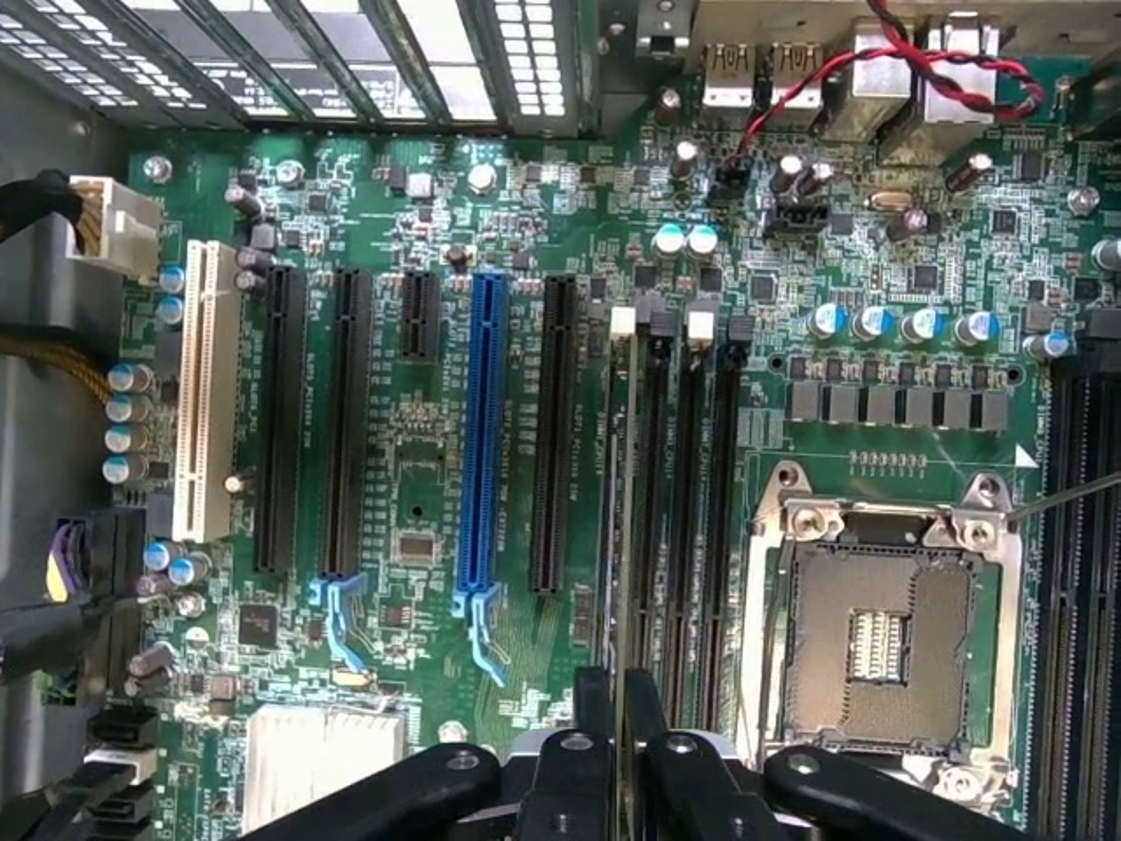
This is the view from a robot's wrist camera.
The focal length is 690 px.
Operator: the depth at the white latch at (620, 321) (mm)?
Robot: 183 millimeters
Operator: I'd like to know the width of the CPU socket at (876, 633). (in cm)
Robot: 4.9 centimeters
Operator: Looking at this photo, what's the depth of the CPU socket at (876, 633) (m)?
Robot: 0.196 meters
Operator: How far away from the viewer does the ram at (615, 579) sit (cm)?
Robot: 20.1 centimeters
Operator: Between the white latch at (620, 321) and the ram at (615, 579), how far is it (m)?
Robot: 0.074 meters
